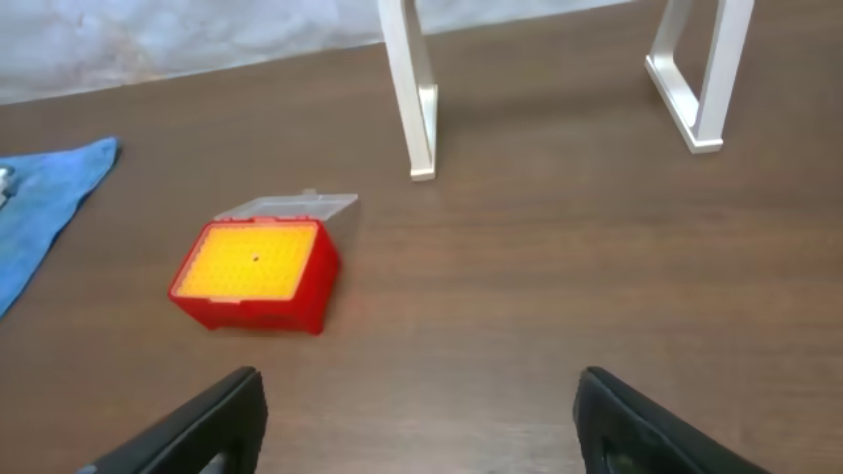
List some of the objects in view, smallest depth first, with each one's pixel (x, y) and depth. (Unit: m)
1. red pipette tip box: [254, 273]; 0.362 m
2. white metal stand: [701, 121]; 0.398 m
3. white metal stand: [416, 91]; 0.415 m
4. blue cloth: [48, 188]; 0.607 m

